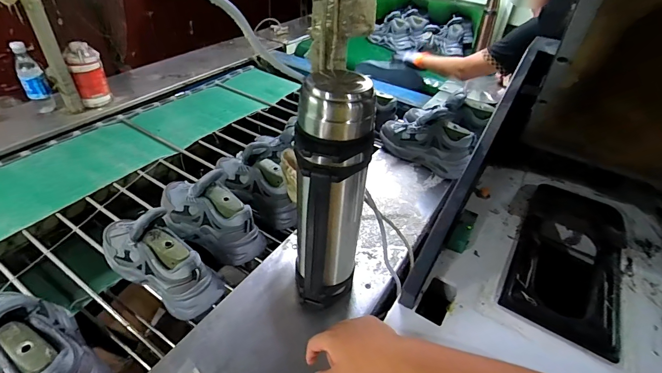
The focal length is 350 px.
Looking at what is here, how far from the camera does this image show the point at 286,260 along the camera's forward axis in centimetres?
73.0

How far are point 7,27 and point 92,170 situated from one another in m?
1.68

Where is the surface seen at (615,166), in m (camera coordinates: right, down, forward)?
(0.538, -0.038, 0.672)

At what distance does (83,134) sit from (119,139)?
10.0 cm

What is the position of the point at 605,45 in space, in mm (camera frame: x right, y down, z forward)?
(356, -183, 461)

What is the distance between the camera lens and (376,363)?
40.1cm

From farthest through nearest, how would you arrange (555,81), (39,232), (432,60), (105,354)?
(432,60) → (39,232) → (105,354) → (555,81)

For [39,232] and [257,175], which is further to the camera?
[39,232]

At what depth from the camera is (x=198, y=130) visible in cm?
117.8

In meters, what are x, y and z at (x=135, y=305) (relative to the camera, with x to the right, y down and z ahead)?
(-0.573, 0.349, 1.038)

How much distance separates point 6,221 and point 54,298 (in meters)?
0.29

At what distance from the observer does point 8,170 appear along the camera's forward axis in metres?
0.94

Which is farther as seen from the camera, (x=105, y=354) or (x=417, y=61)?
(x=417, y=61)

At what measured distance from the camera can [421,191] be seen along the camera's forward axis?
3.046 feet

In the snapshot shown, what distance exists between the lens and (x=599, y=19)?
43.1 cm

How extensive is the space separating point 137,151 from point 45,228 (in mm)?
435

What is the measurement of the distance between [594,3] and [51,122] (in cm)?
135.6

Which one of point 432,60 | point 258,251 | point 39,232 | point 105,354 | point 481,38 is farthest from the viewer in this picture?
point 481,38

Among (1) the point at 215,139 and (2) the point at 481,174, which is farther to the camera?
(1) the point at 215,139

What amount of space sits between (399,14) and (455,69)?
729 millimetres

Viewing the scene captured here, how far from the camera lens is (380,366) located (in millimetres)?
397

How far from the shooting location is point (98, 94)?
1.12m

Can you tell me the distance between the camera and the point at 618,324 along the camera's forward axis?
492mm
